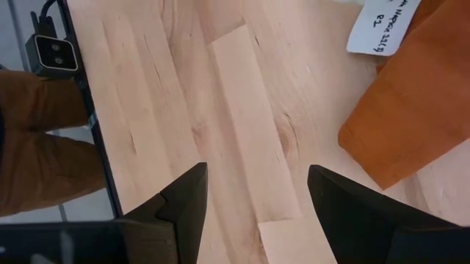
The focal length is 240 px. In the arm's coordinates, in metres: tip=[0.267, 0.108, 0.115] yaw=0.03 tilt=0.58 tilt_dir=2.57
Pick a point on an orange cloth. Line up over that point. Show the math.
Orange cloth: pixel (407, 124)
Going straight down, the gripper lands at: (308, 150)
Gap right in the picture ≈ 0.069 m
Gap up in the picture ≈ 0.023 m
Picture right, in the arm's axes = (cos(yaw), sin(yaw)) = (cos(0.03), sin(0.03)) = (1.000, 0.030)
Picture up, in the arm's axes = (-sin(yaw), cos(yaw)) = (-0.030, 1.000)
Move = gap right × picture right + gap up × picture up = 0.069 × (1.000, 0.030) + 0.023 × (-0.030, 1.000) = (0.068, 0.025) m
New position = tip + move = (0.267, 0.108) + (0.068, 0.025) = (0.335, 0.133) m
Distance to move = √(0.068² + 0.025²) = 0.072 m
Lined up already (within 0.02 m)? 0.072 ≥ 0.02, so no
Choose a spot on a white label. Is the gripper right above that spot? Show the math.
White label: pixel (385, 15)
Going straight down, the gripper lands at: (308, 150)
Gap right in the picture ≈ 0.056 m
Gap up in the picture ≈ 0.101 m
Picture right, in the arm's axes = (cos(yaw), sin(yaw)) = (cos(0.03), sin(0.03)) = (1.000, 0.030)
Picture up, in the arm's axes = (-sin(yaw), cos(yaw)) = (-0.030, 1.000)
Move = gap right × picture right + gap up × picture up = 0.056 × (1.000, 0.030) + 0.101 × (-0.030, 1.000) = (0.053, 0.103) m
New position = tip + move = (0.267, 0.108) + (0.053, 0.103) = (0.320, 0.211) m
Distance to move = √(0.053² + 0.103²) = 0.116 m
Lined up (within 0.02 m)? 0.116 ≥ 0.02, so no
